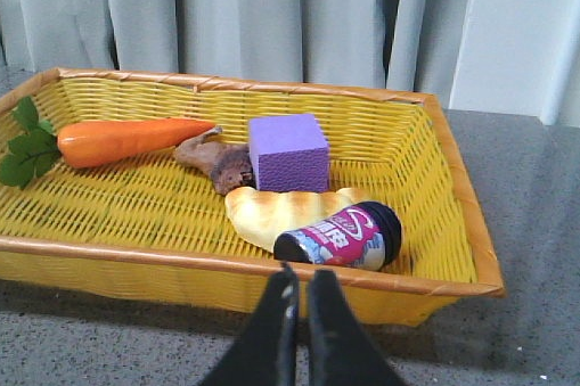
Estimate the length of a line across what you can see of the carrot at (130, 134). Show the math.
True span ≈ 13.2 cm
Edge pixels: (59, 149), (204, 120)
Span in the image = sqrt((204 - 59)^2 + (149 - 120)^2) = 148 px
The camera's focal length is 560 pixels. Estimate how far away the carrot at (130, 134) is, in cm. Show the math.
Distance from the camera = focal length * true span / span in the image = 560 * 13.2 / 148 = 49.9 cm
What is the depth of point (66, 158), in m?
0.495
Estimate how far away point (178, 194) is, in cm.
48.8
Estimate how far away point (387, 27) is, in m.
0.686
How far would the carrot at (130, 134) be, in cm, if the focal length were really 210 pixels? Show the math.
Distance from the camera = focal length * true span / span in the image = 210 * 13.2 / 148 = 18.7 cm
